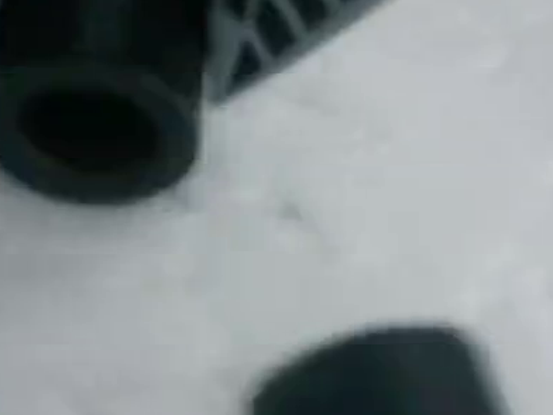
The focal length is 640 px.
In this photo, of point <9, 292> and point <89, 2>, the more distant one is point <9, 292>.
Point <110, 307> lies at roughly 137 millimeters from the camera.
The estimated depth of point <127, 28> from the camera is 74 millimeters.
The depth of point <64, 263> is 131 millimeters.
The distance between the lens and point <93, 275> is 133 millimeters.
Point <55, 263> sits 131 millimeters from the camera.
